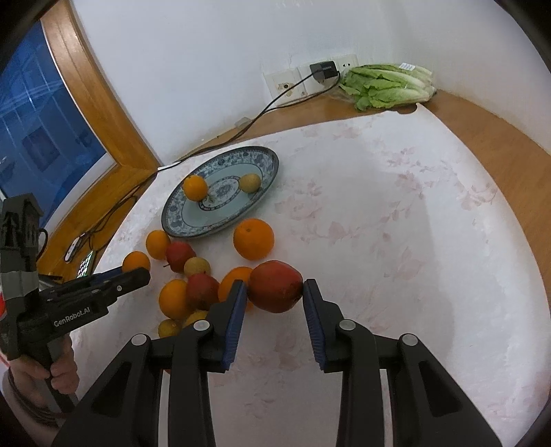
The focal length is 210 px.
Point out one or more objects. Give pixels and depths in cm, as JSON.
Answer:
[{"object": "red apple", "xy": [276, 291], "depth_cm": 11.4}, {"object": "table", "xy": [396, 240], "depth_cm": 14.9}]

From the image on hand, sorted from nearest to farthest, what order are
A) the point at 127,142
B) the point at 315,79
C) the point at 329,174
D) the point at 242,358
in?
the point at 242,358 < the point at 329,174 < the point at 127,142 < the point at 315,79

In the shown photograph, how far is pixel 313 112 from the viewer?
0.379 metres

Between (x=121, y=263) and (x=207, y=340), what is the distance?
286 mm

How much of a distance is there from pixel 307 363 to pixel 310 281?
5.8 centimetres

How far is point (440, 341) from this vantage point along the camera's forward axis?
9.1 centimetres

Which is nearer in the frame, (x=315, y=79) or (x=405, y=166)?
(x=405, y=166)

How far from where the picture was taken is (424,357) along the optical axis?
0.054 metres

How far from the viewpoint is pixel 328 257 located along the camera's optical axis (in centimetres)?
16.5

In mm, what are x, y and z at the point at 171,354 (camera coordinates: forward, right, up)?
(65, -40, -47)

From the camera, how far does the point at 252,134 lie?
39.7 centimetres

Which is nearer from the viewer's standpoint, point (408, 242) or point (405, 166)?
point (408, 242)

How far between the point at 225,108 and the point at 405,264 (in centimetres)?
49.3

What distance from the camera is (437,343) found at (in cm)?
9.1

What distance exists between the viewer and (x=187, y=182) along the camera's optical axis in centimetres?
25.8

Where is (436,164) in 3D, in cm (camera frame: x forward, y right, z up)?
(17.5, 17.3, 7.3)

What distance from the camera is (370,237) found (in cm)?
16.1

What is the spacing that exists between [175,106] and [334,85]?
0.357 metres
